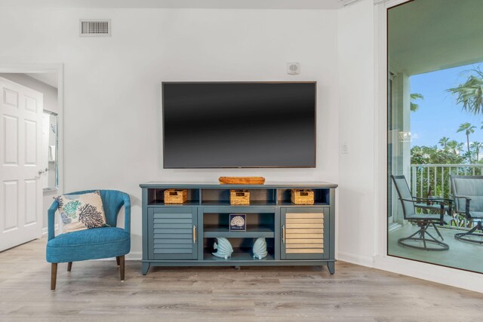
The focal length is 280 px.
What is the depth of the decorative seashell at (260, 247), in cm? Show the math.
Opposite edges: (260, 237), (260, 259)
True size ~ 21.1 cm
Apparent size = 259 - 237 = 22 px
Depth = focal length * true size / apparent size = 280 * 21.1 / 22 = 268.5 cm
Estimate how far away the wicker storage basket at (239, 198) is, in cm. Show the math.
Opposite edges: (229, 197), (250, 197)
True size ~ 19.4 cm
Apparent size = 250 - 229 = 21 px
Depth = focal length * true size / apparent size = 280 * 19.4 / 21 = 258.7 cm
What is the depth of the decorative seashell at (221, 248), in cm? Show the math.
Opposite edges: (222, 237), (222, 258)
True size ~ 19.9 cm
Apparent size = 258 - 237 = 21 px
Depth = focal length * true size / apparent size = 280 * 19.9 / 21 = 265.3 cm
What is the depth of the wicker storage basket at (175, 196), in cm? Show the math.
Opposite edges: (163, 196), (187, 196)
True size ~ 22.7 cm
Apparent size = 187 - 163 = 24 px
Depth = focal length * true size / apparent size = 280 * 22.7 / 24 = 264.8 cm
